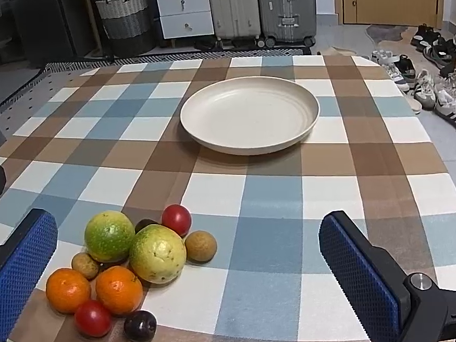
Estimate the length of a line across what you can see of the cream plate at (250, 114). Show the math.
Physical size ≈ 19.4 cm
Opposite edges: (179, 115), (318, 115)
Size in pixels = 318 - 179 = 139 px
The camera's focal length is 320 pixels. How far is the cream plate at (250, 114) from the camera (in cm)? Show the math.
Distance from the camera = focal length × physical size / size in pixels = 320 × 19.4 / 139 = 44.7 cm
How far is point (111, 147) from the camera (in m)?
0.456
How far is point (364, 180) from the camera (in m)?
0.312
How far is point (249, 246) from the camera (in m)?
0.276
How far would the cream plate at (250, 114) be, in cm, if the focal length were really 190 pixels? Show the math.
Distance from the camera = focal length × physical size / size in pixels = 190 × 19.4 / 139 = 26.5 cm
